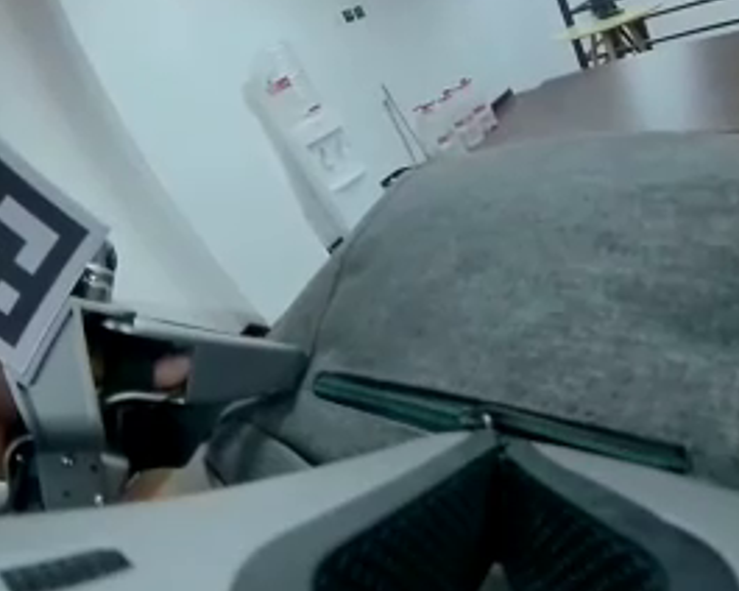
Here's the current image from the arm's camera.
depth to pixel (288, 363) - 0.23 meters
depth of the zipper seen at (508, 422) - 0.12 meters
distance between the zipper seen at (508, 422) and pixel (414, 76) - 3.22 meters
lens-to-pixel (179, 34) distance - 1.90 meters
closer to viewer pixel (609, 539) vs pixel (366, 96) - pixel (609, 539)
